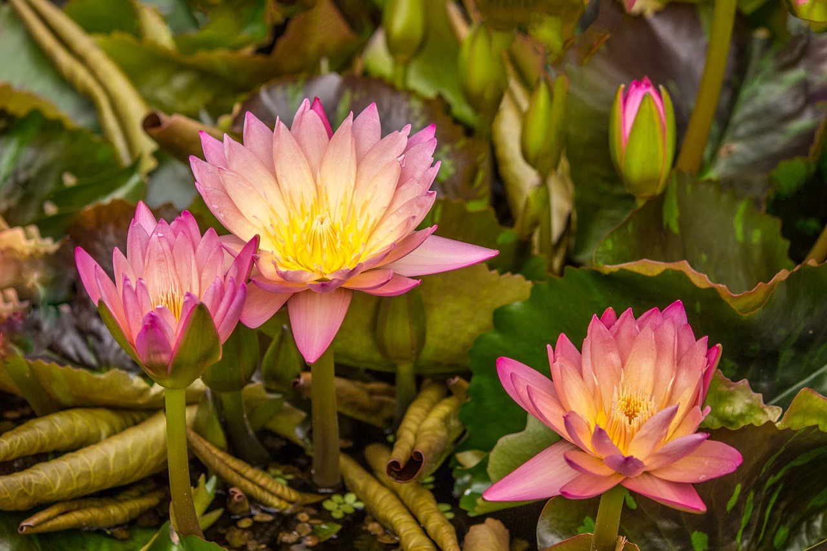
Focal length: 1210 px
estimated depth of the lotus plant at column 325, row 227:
55.2 centimetres
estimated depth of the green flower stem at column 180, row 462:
55.1 centimetres
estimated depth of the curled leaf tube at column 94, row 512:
61.1 centimetres
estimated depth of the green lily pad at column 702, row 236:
69.0 centimetres
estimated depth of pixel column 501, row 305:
67.1 centimetres
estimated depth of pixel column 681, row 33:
84.1 centimetres
